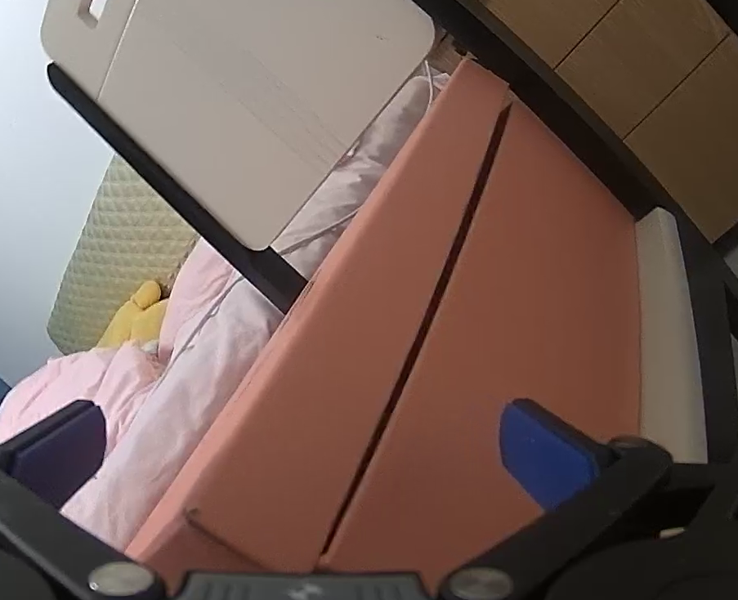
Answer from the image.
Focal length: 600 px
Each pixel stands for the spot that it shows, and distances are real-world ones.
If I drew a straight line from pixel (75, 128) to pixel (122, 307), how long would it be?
Straight line: 23.5 inches.

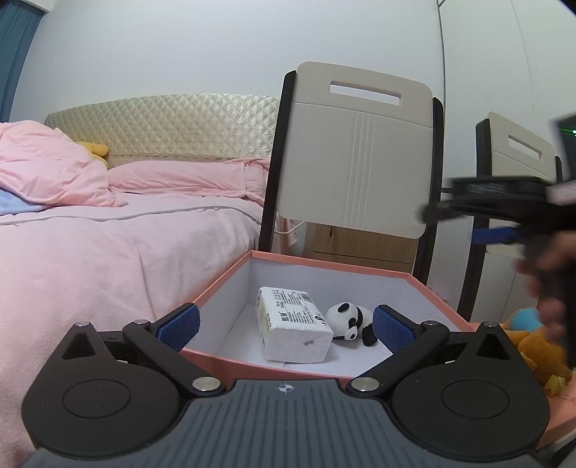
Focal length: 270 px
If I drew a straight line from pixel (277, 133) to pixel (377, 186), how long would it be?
Straight line: 8.4 inches.

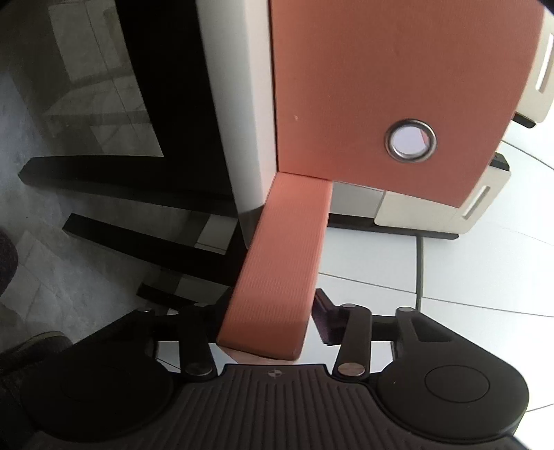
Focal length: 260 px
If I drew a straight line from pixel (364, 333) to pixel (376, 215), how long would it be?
Straight line: 23.4 inches.

